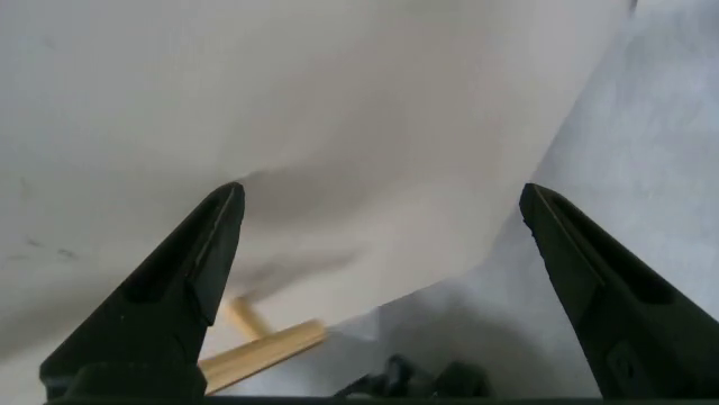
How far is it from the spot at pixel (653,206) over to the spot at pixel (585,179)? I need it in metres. 0.096 metres
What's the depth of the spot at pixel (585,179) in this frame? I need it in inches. 23.2 inches
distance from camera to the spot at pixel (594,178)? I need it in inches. 22.9 inches
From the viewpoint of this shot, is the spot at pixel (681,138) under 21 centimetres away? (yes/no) no
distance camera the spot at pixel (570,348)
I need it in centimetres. 59.2 centimetres
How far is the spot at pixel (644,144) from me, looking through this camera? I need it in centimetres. 54.5 centimetres
